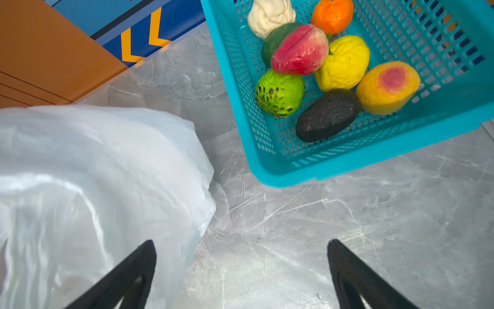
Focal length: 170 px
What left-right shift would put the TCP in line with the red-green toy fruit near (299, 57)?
Estimate: 6.9 cm to the right.
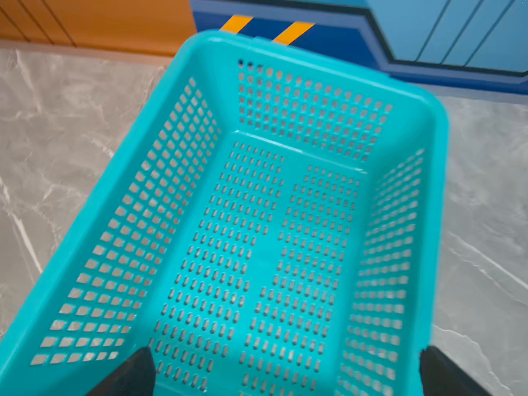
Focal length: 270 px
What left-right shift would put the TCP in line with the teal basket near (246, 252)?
Estimate: 4.9 cm to the left.
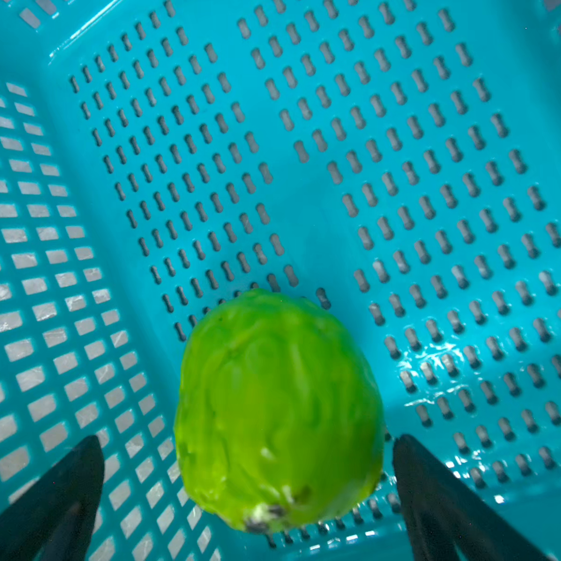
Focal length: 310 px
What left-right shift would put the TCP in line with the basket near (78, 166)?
Estimate: 9.3 cm to the left.
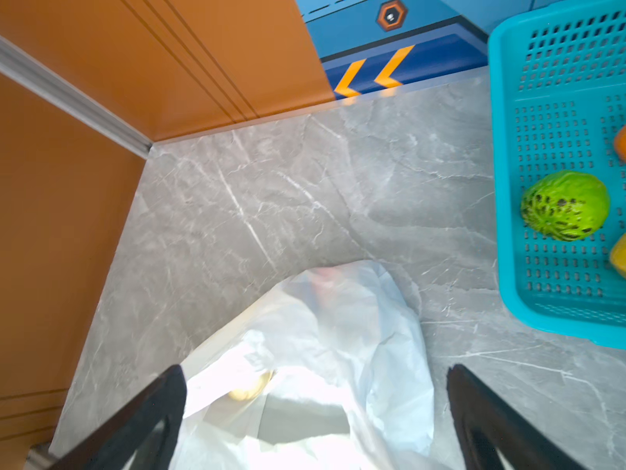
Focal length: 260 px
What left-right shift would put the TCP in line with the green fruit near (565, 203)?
Estimate: 26.2 cm to the right.
